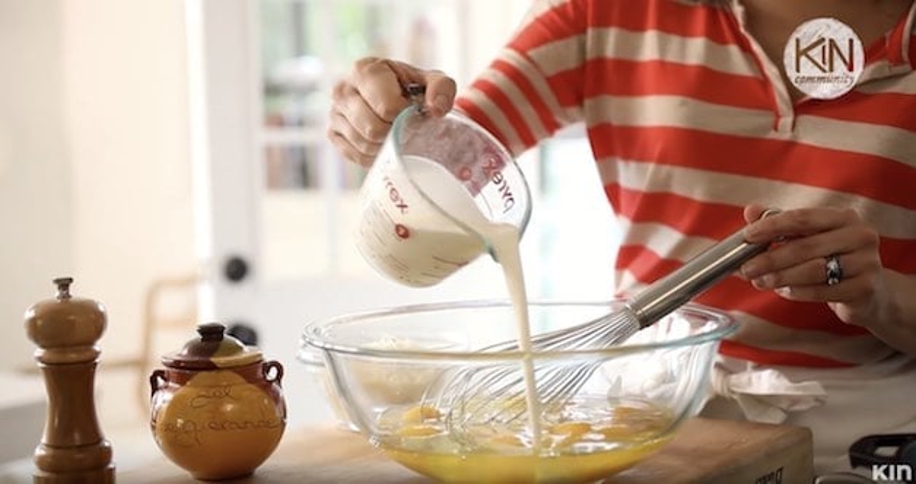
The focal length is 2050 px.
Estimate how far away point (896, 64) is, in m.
1.632
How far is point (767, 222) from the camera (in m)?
1.422
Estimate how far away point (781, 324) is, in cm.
164.5
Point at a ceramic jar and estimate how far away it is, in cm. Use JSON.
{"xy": [218, 406], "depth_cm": 138.5}
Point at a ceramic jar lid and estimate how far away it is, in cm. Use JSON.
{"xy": [212, 350], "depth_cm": 140.6}
